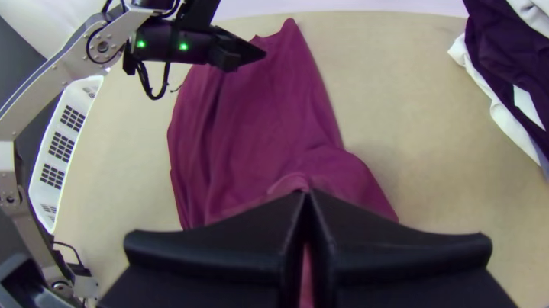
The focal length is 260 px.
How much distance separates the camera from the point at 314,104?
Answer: 376 mm.
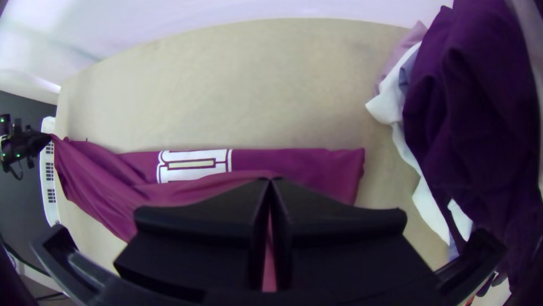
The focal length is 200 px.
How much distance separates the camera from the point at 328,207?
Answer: 53 mm.
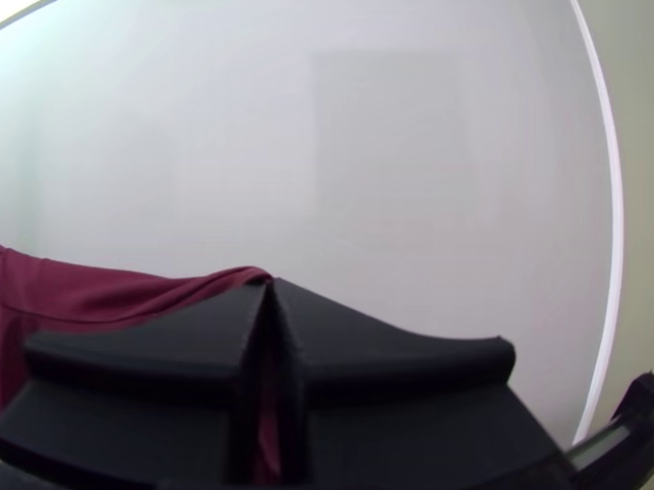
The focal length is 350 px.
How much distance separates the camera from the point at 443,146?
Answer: 594 mm.
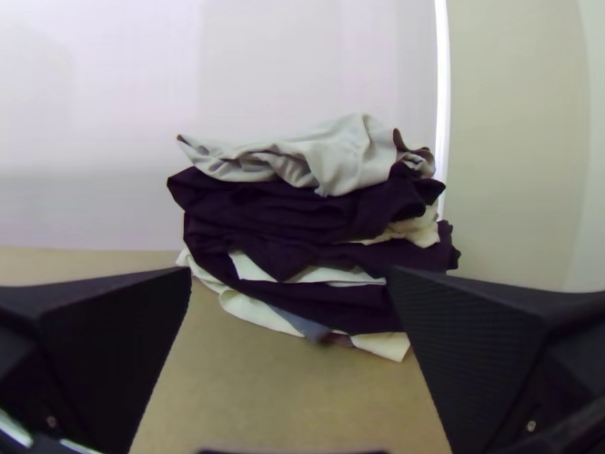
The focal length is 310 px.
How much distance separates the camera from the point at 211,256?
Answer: 370 mm.
